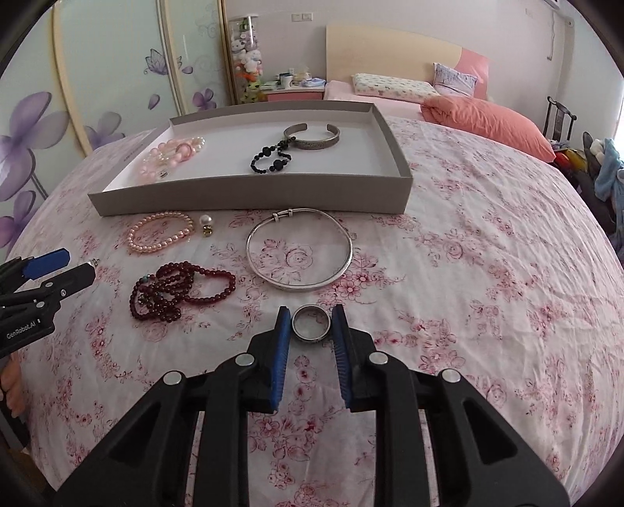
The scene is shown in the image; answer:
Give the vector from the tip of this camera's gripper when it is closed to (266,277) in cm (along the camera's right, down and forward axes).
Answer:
(-2.9, -2.2, 1.5)

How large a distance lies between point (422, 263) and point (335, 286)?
6.2 centimetres

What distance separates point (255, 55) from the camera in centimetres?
144.9

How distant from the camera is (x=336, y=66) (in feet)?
5.104

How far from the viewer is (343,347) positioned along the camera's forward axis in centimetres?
8.3

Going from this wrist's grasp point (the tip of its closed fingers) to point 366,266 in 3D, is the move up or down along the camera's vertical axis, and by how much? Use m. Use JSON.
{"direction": "up", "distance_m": 0.028}

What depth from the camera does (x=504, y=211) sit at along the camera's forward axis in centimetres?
18.5

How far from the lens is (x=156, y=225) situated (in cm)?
18.5

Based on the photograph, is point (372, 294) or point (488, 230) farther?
point (488, 230)

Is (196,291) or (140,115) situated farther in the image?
(140,115)

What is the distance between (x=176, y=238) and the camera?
0.167 meters

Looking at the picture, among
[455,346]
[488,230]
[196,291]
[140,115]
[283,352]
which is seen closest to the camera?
[283,352]

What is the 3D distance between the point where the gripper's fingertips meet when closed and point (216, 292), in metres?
0.063

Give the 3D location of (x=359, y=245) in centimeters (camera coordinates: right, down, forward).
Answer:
(3.3, -0.5, 16.2)

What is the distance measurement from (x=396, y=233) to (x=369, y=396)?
130 mm

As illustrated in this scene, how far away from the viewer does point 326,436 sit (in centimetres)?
8.9

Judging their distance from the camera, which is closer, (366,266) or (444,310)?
(444,310)

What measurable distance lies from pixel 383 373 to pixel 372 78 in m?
1.984

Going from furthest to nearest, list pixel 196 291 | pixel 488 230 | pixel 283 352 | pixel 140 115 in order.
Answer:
pixel 140 115
pixel 488 230
pixel 196 291
pixel 283 352

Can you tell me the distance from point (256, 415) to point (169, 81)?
1.697 meters

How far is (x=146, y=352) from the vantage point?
0.113m

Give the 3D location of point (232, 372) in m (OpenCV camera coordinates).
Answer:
(-0.025, 0.037, 0.066)

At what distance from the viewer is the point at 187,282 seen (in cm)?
14.2

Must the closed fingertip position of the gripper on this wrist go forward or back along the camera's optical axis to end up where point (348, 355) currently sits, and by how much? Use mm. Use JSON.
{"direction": "back", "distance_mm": 52}

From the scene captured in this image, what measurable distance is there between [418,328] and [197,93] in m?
1.913

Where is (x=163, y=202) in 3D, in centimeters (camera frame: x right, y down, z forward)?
(-13.2, -4.5, 18.2)

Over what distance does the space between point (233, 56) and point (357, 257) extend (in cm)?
221.1
